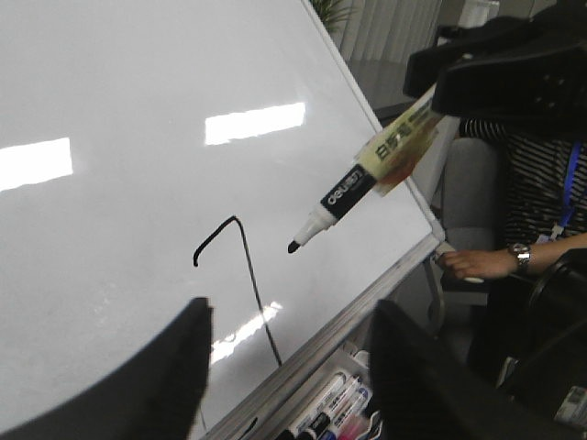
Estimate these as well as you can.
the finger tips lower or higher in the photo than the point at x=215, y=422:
higher
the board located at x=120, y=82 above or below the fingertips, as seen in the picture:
above
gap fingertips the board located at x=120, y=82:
27.9 cm
